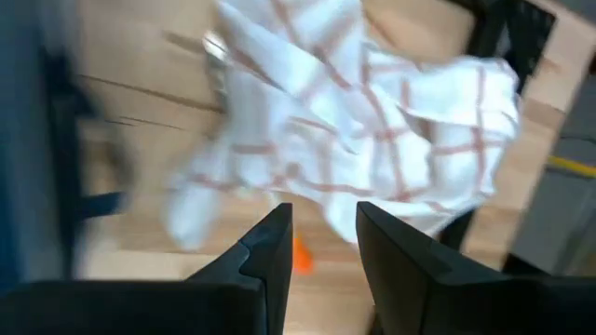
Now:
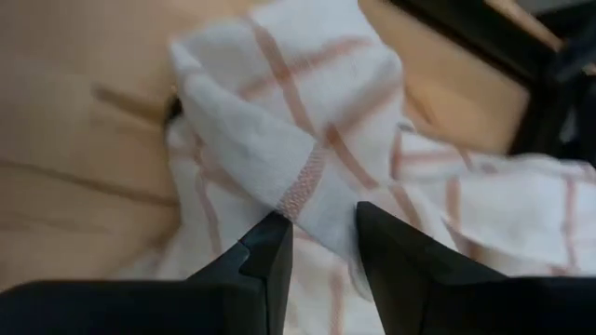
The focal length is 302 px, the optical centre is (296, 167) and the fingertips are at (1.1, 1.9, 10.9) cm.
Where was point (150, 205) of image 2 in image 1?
[205, 111]
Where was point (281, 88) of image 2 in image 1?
[283, 22]
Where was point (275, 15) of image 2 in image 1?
out of view
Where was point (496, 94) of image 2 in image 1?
[446, 19]
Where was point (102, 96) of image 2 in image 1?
[170, 39]
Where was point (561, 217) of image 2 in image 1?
[475, 95]
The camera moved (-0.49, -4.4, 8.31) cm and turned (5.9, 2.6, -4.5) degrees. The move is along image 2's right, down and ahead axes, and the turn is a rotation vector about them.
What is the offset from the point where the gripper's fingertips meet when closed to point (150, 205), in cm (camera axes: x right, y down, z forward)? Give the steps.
Same point in image 1: (205, 111)
Lens distortion: small
Without the rotation = (205, 111) rotated by (-5.9, -2.6, 4.5) degrees = (195, 135)
Shift in y = 135 − 205 = -70 px
Pixels from centre = 135 − 167 = -32 px
Depth = (focal length × move down − pixels from centre × move ahead) / shift = (302 × (-4.4) − (-32) × 8.31) / (-70) = (-1328.8 − (-265.92)) / (-70) = -1062.88 / (-70) = 15.2 cm
Right of the camera = (x − centre x) × depth / focal length = (150 − 296) × 15.2 / 302 = -7.3 cm
Down from the camera = (y − centre y) × depth / focal length = (205 − 167) × 15.2 / 302 = 1.9 cm
From the fingertips = (right, down, depth) − fingertips = (-7.3, 1.9, 15.2) − (1.1, 1.9, 10.9) = (-8.4, 0.0, 4.3) cm
Between the fingers? no
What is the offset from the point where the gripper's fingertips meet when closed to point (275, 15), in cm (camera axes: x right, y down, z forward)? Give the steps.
Same point in image 1: out of view, so can't triangulate
Depth by eye ≈ 11.9 cm
Right of the camera = (x − centre x) × depth / focal length = (275 − 296) × 11.9 / 302 = -0.8 cm
Down from the camera = (y − centre y) × depth / focal length = (15 − 167) × 11.9 / 302 = -6.0 cm
From the fingertips = (right, down, depth) − fingertips = (-0.8, -6.0, 11.9) − (1.1, 1.9, 10.9) = (-1.9, -7.9, 1.0) cm
Between the fingers? no
